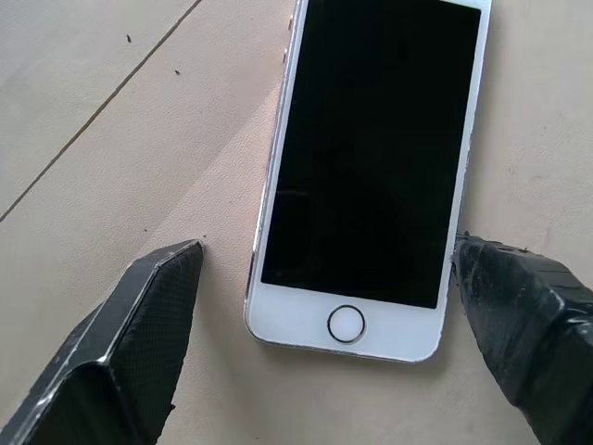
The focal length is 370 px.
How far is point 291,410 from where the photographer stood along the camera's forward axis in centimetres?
10.2

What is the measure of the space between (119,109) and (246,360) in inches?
3.16

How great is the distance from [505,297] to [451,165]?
0.041m

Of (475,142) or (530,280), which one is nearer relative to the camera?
(530,280)

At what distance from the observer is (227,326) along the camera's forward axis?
10.2 cm

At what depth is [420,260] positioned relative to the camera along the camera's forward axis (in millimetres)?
100

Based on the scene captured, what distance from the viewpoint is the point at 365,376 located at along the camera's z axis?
0.104m

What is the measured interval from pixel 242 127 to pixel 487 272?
2.92 inches

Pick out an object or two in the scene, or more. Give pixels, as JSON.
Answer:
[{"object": "white smartphone", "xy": [371, 176]}]

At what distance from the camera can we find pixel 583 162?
0.364 feet

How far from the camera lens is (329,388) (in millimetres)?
103

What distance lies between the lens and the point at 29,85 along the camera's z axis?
0.343 ft

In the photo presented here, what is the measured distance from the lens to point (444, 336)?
0.348 ft

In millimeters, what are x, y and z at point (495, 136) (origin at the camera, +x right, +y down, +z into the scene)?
(61, -26, 109)

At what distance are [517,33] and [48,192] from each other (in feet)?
0.483

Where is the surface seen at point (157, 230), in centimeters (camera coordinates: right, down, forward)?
(-3.8, 0.2, 10.3)

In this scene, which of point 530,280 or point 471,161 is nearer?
point 530,280
